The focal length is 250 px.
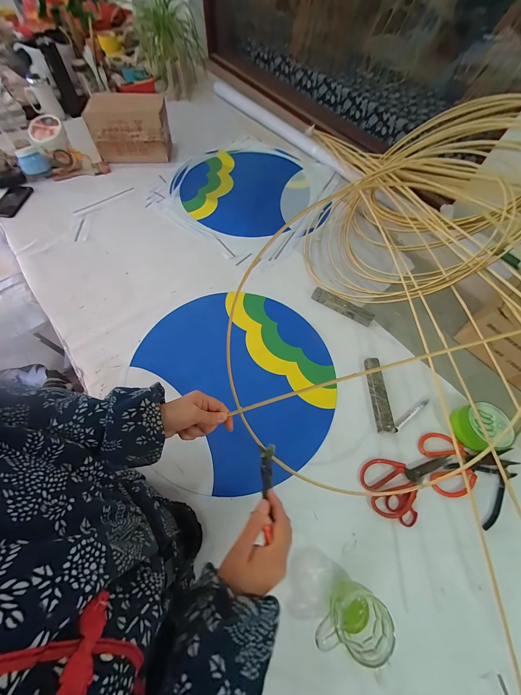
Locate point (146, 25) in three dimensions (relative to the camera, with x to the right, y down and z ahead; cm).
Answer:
(-52.1, -146.4, 116.2)

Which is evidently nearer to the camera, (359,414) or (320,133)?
(359,414)

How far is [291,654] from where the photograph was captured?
44.9cm

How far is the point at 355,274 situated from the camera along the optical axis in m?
0.804

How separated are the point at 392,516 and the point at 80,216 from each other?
3.949 ft

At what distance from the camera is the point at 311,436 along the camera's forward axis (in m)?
0.576

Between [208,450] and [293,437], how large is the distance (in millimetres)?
187

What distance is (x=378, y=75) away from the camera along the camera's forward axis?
1.542 m

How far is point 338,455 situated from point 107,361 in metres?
0.592

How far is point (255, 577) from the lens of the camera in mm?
278

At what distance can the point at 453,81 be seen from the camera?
56.43 inches

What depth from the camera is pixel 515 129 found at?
2.451 ft

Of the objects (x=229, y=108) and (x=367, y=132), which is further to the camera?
(x=367, y=132)

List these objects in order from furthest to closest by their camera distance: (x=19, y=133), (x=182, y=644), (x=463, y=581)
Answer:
(x=19, y=133)
(x=463, y=581)
(x=182, y=644)

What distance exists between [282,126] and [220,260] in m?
0.761

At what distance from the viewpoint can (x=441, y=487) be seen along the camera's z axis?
0.551 metres

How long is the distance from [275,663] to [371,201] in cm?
116.9

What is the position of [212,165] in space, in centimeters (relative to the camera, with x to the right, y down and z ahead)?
(-19.0, -72.7, 101.7)

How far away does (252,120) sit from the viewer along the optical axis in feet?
3.651

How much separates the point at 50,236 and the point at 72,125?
0.691 metres

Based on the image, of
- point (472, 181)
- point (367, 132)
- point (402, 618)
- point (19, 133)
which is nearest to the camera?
point (402, 618)

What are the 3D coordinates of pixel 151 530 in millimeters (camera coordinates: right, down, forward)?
(-151, 252, 351)

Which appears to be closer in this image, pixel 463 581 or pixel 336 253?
pixel 463 581
